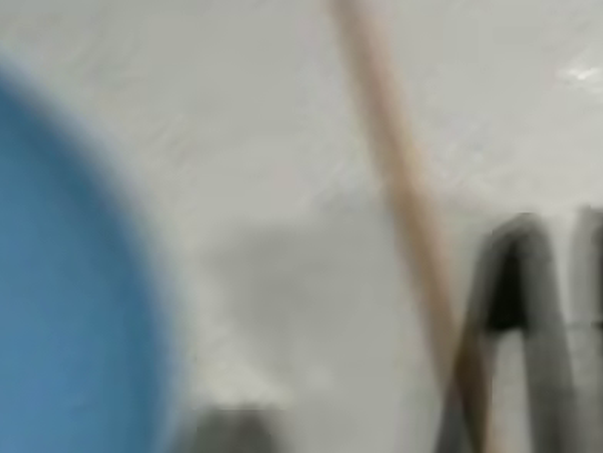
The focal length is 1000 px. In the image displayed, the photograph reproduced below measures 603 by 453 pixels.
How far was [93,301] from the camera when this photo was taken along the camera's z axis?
0.26m

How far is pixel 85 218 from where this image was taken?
0.26 metres

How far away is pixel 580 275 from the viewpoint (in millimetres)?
287

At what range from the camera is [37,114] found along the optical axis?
0.27 m
